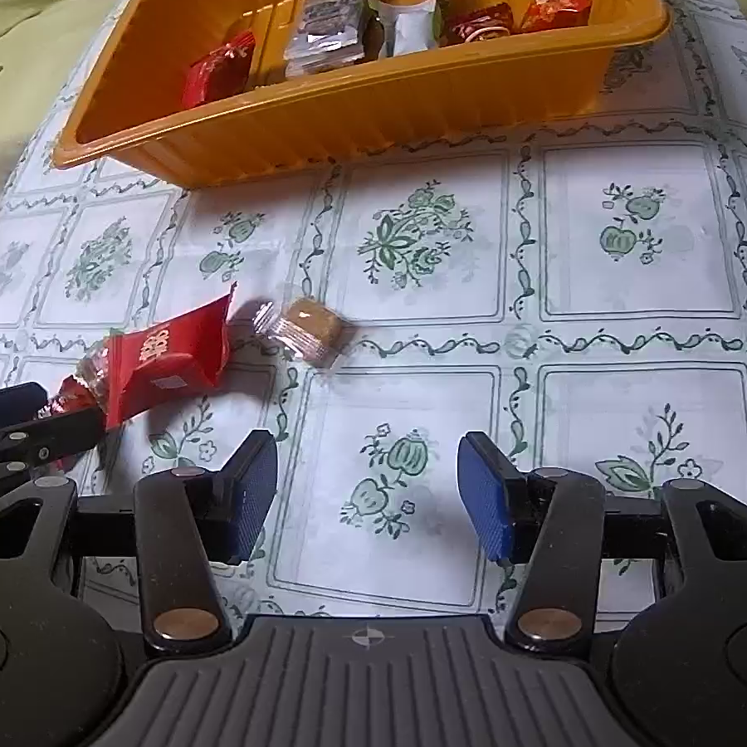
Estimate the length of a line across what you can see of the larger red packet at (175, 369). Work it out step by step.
Physical span ≈ 3.2 cm
Edges: (157, 324), (186, 396)
Apparent span = √((186 - 157)² + (396 - 324)²) = 78 px
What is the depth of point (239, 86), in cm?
32.2
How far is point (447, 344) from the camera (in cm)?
22.4
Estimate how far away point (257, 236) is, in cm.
28.0
